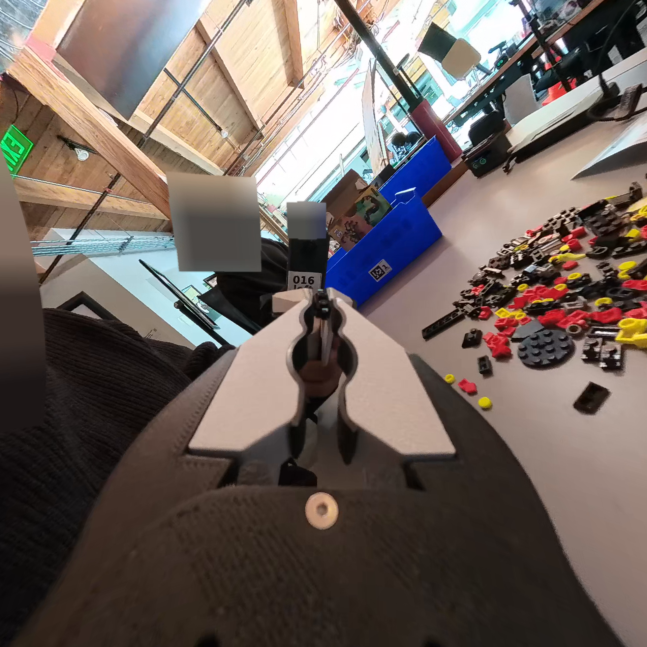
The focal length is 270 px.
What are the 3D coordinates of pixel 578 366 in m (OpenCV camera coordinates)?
(0.155, 0.026, 0.164)

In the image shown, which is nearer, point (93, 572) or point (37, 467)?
point (93, 572)

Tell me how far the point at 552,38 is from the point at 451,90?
353.4 cm

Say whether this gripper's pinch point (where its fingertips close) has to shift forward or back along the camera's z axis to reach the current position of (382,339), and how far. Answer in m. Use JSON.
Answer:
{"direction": "back", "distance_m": 0.051}

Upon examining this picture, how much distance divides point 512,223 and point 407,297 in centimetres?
16.4

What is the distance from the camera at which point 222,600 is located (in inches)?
1.58

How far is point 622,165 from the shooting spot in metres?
0.272

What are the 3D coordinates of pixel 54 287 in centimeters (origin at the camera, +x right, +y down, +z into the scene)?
(-350.5, -46.7, 353.1)

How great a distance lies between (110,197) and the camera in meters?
3.804

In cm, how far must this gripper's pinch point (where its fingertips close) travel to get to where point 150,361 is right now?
27.1

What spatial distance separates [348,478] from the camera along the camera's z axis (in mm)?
240

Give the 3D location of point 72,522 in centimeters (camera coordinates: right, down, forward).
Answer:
(-16.5, 13.1, 17.9)

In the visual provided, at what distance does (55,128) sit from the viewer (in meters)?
2.646

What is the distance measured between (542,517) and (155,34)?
2.884 metres

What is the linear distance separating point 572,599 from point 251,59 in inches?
227.84

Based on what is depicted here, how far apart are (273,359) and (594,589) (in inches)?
5.83

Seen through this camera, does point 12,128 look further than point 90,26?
Yes

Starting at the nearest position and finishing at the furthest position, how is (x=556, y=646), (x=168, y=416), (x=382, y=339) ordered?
(x=556, y=646) < (x=168, y=416) < (x=382, y=339)

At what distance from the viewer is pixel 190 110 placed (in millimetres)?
3928

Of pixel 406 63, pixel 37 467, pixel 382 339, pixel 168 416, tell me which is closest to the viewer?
pixel 168 416

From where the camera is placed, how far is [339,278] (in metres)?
0.559

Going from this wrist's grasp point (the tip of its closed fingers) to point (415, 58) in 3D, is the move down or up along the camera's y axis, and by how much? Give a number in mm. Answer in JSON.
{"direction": "up", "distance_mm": 4636}

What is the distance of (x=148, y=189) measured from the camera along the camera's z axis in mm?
1834

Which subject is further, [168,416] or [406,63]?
[406,63]

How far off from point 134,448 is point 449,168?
97.9 centimetres

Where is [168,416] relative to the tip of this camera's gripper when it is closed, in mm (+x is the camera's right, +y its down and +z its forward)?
(-41, 39, -81)

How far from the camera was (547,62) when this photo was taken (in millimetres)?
2563
